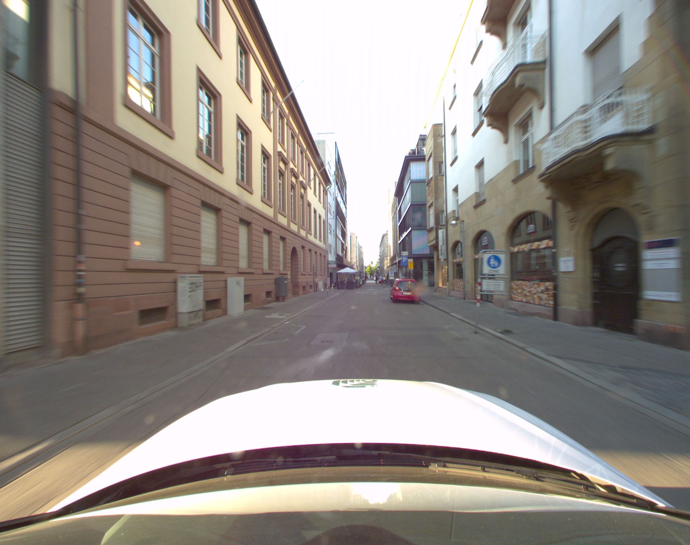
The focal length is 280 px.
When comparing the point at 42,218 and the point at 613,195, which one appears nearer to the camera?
the point at 42,218

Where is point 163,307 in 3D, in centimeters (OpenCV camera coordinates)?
(-488, 94, 760)

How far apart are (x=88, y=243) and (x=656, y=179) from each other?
11382 millimetres

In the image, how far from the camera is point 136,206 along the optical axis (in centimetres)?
713

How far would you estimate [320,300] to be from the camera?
1882cm

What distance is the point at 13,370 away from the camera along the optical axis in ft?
15.0

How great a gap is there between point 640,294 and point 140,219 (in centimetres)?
1175

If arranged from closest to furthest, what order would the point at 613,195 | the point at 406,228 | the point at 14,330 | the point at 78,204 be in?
the point at 14,330, the point at 78,204, the point at 613,195, the point at 406,228

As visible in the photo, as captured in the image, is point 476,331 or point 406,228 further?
point 406,228

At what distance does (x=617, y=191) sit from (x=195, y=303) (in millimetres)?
11309

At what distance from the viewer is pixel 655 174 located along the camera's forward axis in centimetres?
540

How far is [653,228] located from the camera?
5.43m

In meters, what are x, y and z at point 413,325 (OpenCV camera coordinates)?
(2.21, 1.69, 8.93)

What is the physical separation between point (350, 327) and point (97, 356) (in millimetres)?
5897

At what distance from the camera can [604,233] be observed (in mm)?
7261

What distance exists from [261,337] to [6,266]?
479 cm

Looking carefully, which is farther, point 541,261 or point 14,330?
point 541,261

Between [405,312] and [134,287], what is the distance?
956cm

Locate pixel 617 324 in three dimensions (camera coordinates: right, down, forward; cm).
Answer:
(666, 126, 663)

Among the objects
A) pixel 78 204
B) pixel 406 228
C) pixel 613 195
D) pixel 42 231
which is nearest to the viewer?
pixel 42 231

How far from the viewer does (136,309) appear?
6.71m

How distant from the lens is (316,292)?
27154mm

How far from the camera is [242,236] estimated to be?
12.9 m
